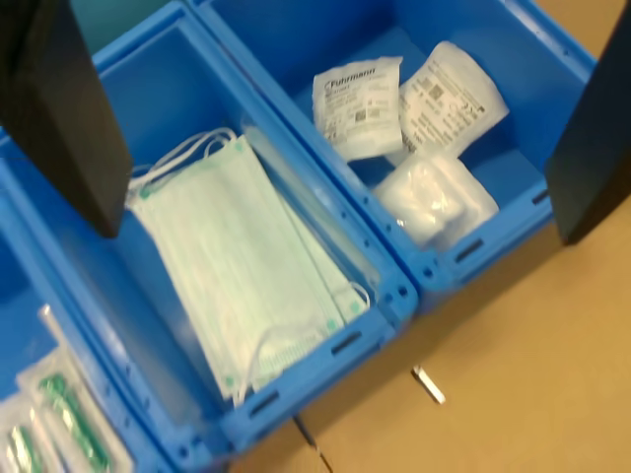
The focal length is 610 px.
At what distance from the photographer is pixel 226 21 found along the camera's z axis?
0.413 metres

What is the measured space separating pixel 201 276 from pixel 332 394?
4.74 inches

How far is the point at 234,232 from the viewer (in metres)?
0.434

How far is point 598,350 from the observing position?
382 mm

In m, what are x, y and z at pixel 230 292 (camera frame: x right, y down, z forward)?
(-0.060, 0.039, 0.415)

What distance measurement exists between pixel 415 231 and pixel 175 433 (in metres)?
0.188

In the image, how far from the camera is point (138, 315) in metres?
0.385

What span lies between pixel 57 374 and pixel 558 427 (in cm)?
32.0

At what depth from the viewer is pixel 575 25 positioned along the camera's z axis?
502 millimetres

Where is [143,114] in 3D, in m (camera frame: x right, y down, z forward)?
(-0.125, -0.087, 0.439)

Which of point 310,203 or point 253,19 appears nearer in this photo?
point 310,203

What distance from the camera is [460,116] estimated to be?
415mm

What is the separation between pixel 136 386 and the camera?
29.7 centimetres

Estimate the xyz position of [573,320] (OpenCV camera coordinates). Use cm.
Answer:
(16.3, 5.5, 39.4)

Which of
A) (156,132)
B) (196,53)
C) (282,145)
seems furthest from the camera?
(156,132)

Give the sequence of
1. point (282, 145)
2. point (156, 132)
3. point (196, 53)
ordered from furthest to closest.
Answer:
point (156, 132)
point (196, 53)
point (282, 145)

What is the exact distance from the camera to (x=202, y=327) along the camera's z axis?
1.347 ft

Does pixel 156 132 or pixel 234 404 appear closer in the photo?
pixel 234 404

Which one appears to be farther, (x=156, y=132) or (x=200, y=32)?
(x=156, y=132)

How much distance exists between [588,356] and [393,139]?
18.5cm

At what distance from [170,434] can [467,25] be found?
30.5cm

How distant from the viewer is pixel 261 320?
404 mm

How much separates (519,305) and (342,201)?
0.161 meters
